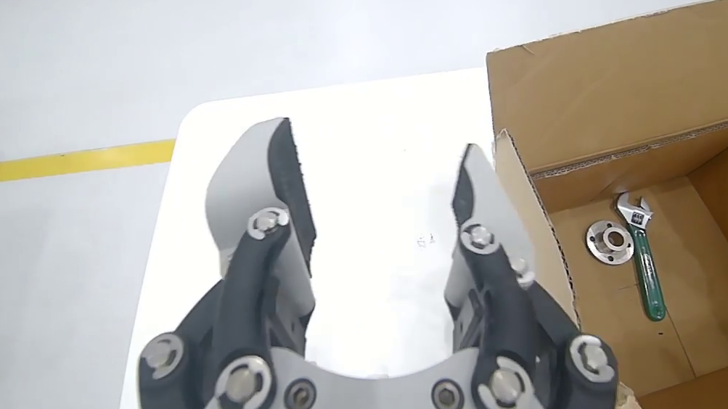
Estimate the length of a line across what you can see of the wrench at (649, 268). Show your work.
Actual size ≈ 13.7 cm
Endpoints: (633, 205), (663, 318)
Size in pixels = √((663 − 633)² + (318 − 205)²) = 117 px
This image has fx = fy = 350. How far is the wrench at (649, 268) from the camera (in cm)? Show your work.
Depth = focal length × actual size ÷ size in pixels = 350 × 13.7 ÷ 117 = 41.0 cm
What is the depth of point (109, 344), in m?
1.018
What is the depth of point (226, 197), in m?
0.096
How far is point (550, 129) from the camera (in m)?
0.306
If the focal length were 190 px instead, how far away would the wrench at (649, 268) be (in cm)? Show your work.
Depth = focal length × actual size ÷ size in pixels = 190 × 13.7 ÷ 117 = 22.2 cm
